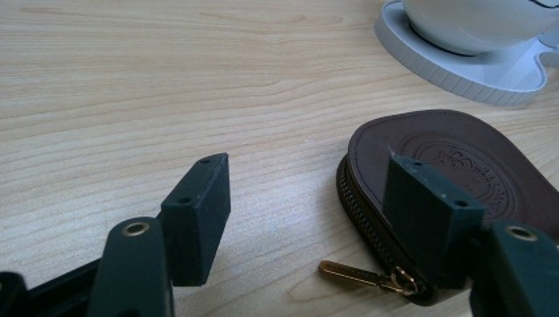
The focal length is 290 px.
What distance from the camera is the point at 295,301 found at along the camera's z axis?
113 mm

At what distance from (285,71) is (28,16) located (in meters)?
0.17

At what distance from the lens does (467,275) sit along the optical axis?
0.07 meters

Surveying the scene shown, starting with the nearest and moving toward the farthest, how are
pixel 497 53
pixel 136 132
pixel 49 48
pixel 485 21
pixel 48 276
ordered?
1. pixel 48 276
2. pixel 136 132
3. pixel 49 48
4. pixel 485 21
5. pixel 497 53

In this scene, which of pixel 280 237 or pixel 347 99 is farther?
pixel 347 99

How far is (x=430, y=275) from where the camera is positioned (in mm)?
75

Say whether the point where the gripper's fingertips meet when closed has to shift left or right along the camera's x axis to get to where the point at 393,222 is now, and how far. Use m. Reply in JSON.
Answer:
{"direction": "right", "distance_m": 0.027}

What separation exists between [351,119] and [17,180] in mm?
178

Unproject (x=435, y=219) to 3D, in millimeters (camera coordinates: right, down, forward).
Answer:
(40, 16, 72)

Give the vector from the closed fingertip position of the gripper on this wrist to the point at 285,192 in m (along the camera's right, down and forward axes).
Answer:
(-0.007, 0.010, 0.032)

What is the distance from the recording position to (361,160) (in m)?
0.14

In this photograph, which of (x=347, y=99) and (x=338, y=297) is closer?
(x=338, y=297)

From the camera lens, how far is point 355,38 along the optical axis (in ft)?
0.88

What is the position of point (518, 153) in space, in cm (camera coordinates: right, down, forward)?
(13.1, -0.2, 15.4)

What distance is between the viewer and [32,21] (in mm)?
185

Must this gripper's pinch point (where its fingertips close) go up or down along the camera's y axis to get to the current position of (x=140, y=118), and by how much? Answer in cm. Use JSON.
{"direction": "up", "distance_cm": 2.8}

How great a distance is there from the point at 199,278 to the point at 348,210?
0.287 feet

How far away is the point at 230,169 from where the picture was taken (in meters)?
0.15

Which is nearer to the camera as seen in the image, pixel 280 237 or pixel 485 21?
pixel 280 237

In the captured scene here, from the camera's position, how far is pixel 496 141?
15.8cm

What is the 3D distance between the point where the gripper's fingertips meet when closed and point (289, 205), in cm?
3.2

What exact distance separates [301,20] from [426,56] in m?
0.12

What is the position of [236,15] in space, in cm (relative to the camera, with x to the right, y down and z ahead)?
(-3.6, -12.4, 24.7)

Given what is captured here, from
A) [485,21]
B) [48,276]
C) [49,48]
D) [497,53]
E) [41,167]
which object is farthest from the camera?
[497,53]

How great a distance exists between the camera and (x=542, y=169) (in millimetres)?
199

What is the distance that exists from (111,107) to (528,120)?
31.3 cm

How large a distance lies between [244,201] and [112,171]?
0.205 feet
